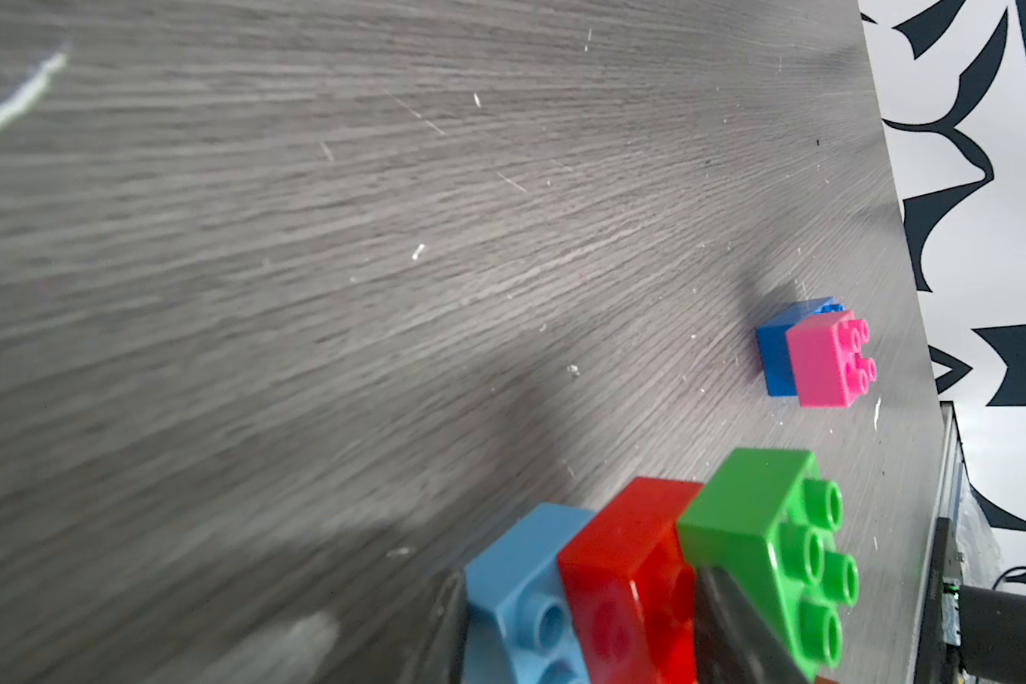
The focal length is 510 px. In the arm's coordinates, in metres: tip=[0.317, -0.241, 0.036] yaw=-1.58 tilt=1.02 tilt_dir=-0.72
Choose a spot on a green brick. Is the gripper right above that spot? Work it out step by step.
Green brick: at (764, 546)
Spot straight below the gripper: (567, 601)
Offset right in the image ~ 0.011 m
Offset up in the image ~ 0.012 m
Image right, in the arm's axes = (cos(yaw), sin(yaw)) = (cos(-1.58), sin(-1.58)) = (-0.009, -1.000)
Image up, in the arm's axes = (-sin(yaw), cos(yaw)) = (1.000, -0.009)
Move = offset right * image right + offset up * image up = 0.011 * (-0.009, -1.000) + 0.012 * (1.000, -0.009) = (0.012, -0.011) m
New position = tip + move = (0.317, -0.241) + (0.012, -0.011) = (0.329, -0.252) m
Distance to move = sqrt(0.012**2 + (-0.011)**2) = 0.016 m
Lined up (within 0.02 m)? 0.016 < 0.02, so yes
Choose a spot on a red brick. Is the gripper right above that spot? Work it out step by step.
Red brick: at (624, 609)
Spot straight below the gripper: (567, 601)
Offset right in the image ~ -0.003 m
Offset up in the image ~ 0.003 m
Image right, in the arm's axes = (cos(yaw), sin(yaw)) = (cos(-1.58), sin(-1.58)) = (-0.009, -1.000)
Image up, in the arm's axes = (-sin(yaw), cos(yaw)) = (1.000, -0.009)
Move = offset right * image right + offset up * image up = -0.003 * (-0.009, -1.000) + 0.003 * (1.000, -0.009) = (0.003, 0.003) m
New position = tip + move = (0.317, -0.241) + (0.003, 0.003) = (0.320, -0.238) m
Distance to move = sqrt(0.003**2 + 0.003**2) = 0.004 m
Lined up (within 0.02 m)? 0.004 < 0.02, so yes
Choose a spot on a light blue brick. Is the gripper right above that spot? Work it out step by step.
Light blue brick: at (522, 630)
Spot straight below the gripper: (567, 601)
Offset right in the image ~ -0.015 m
Offset up in the image ~ 0.000 m
Image right, in the arm's axes = (cos(yaw), sin(yaw)) = (cos(-1.58), sin(-1.58)) = (-0.009, -1.000)
Image up, in the arm's axes = (-sin(yaw), cos(yaw)) = (1.000, -0.009)
Move = offset right * image right + offset up * image up = -0.015 * (-0.009, -1.000) + 0.000 * (1.000, -0.009) = (0.000, 0.015) m
New position = tip + move = (0.317, -0.241) + (0.000, 0.015) = (0.317, -0.226) m
Distance to move = sqrt(0.000**2 + 0.015**2) = 0.015 m
Lined up (within 0.02 m)? 0.015 < 0.02, so yes
